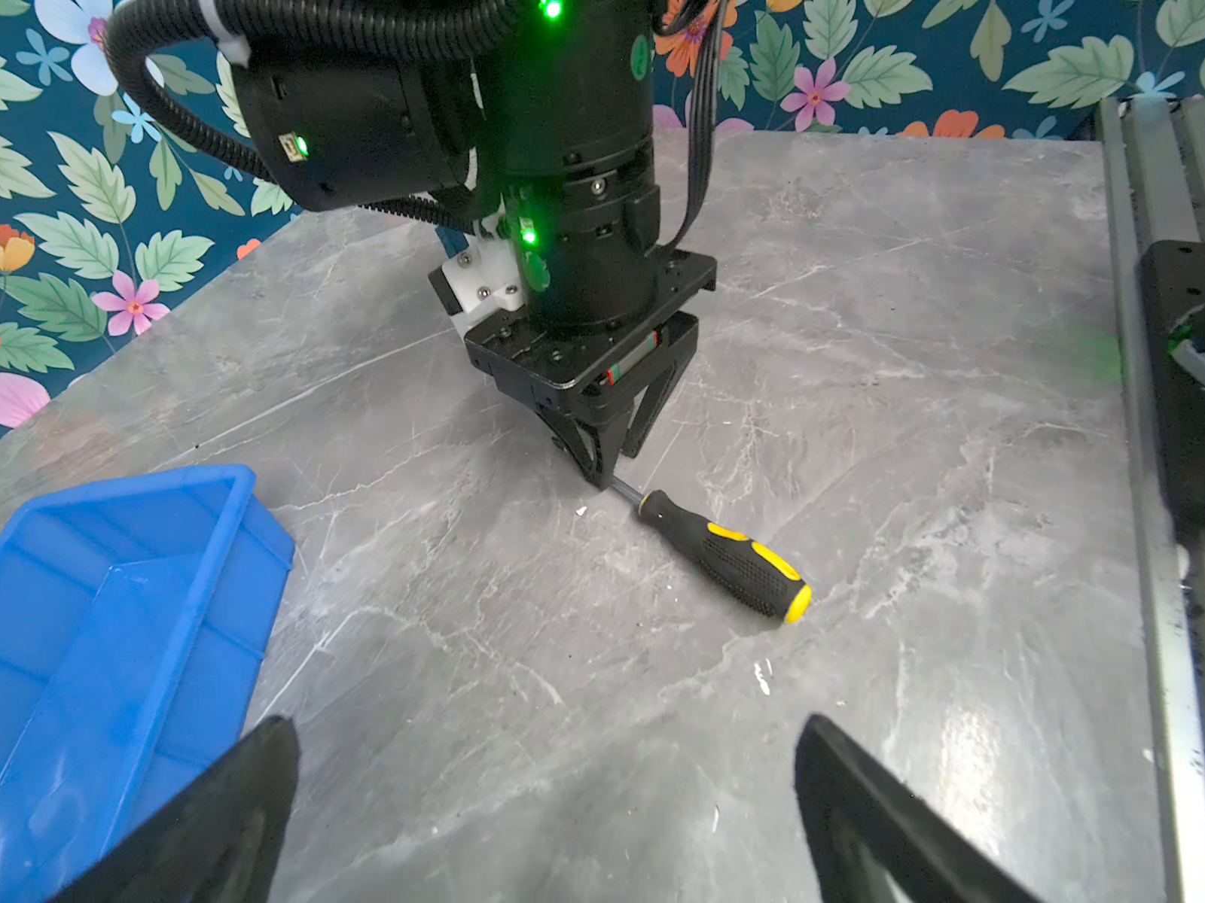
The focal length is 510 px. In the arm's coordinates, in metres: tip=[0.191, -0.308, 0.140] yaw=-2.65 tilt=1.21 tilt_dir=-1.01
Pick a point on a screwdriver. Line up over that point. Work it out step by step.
Screwdriver: pixel (740, 562)
Going straight down, the gripper lands at: (610, 847)
Offset right in the picture ≈ 0.067 m
Offset up in the picture ≈ 0.092 m
Picture right, in the arm's axes = (cos(yaw), sin(yaw)) = (cos(-2.65), sin(-2.65)) = (-0.882, -0.472)
Picture up, in the arm's axes = (-sin(yaw), cos(yaw)) = (0.472, -0.882)
Move = offset right * picture right + offset up * picture up = 0.067 * (-0.882, -0.472) + 0.092 * (0.472, -0.882) = (-0.016, -0.113) m
New position = tip + move = (0.191, -0.308) + (-0.016, -0.113) = (0.175, -0.421) m
Length of the move = sqrt((-0.016)^2 + (-0.113)^2) = 0.114 m
Already lined up (within 0.02 m)? 0.114 >= 0.02, so no
